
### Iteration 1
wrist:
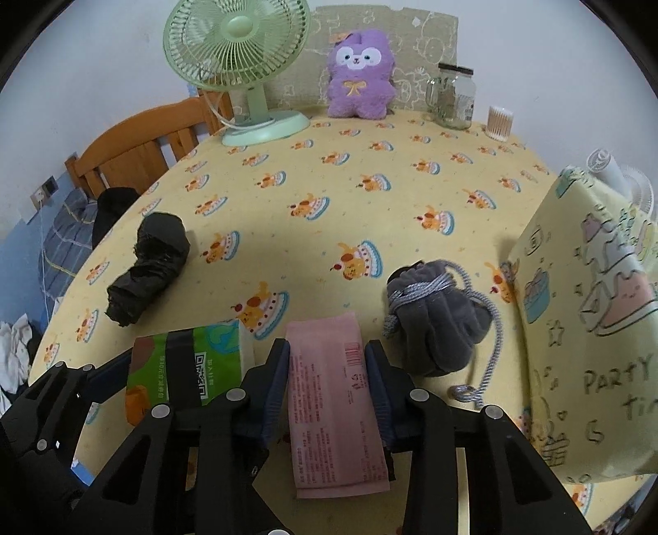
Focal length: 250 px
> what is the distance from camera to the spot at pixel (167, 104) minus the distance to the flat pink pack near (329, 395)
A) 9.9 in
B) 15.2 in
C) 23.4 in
B

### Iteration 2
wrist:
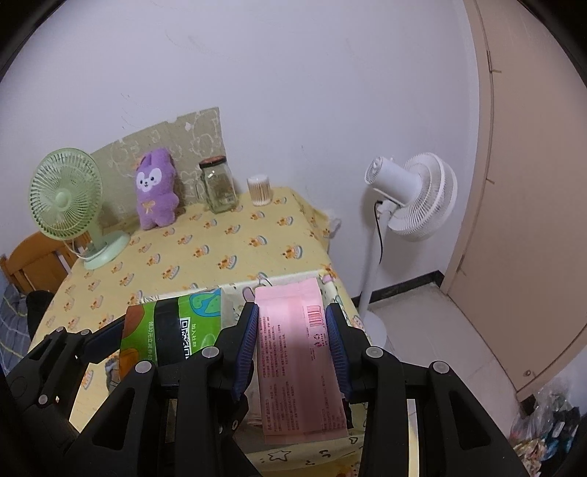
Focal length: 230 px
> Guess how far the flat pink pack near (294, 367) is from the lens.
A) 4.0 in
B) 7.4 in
A
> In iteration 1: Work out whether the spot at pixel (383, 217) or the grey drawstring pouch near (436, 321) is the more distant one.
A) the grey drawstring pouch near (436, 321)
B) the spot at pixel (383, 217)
B
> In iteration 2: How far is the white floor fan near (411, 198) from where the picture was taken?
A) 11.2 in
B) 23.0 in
B
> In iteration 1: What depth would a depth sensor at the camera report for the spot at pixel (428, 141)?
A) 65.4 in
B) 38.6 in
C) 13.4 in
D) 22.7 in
C
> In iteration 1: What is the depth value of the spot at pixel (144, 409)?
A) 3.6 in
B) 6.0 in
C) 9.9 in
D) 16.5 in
A
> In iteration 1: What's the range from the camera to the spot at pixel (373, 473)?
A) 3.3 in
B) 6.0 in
A
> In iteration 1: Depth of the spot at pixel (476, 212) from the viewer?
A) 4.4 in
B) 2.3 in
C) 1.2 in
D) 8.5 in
D
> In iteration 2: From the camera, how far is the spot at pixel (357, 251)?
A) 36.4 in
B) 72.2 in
A
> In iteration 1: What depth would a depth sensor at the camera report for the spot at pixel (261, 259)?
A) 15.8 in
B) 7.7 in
B
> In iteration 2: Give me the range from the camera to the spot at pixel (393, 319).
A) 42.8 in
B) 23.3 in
A
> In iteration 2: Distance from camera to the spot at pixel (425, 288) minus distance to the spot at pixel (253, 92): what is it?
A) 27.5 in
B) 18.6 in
A
